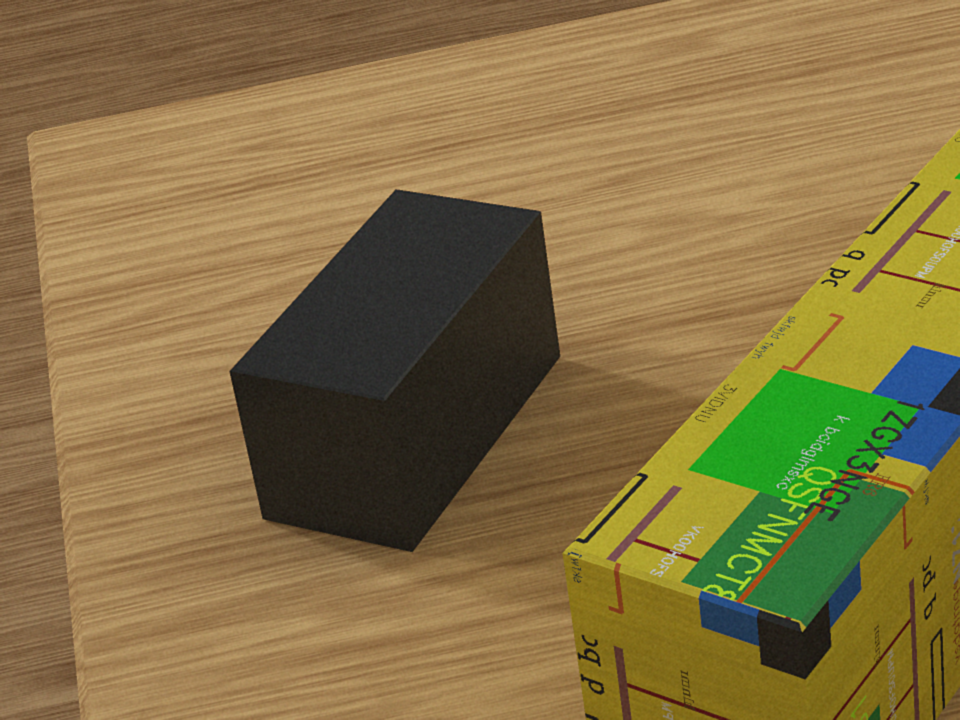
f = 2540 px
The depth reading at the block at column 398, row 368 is forty-three centimetres.
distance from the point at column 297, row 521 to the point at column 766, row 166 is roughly fourteen centimetres
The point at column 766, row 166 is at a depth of fifty-three centimetres.
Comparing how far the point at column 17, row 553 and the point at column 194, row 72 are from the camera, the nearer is the point at column 17, row 553.
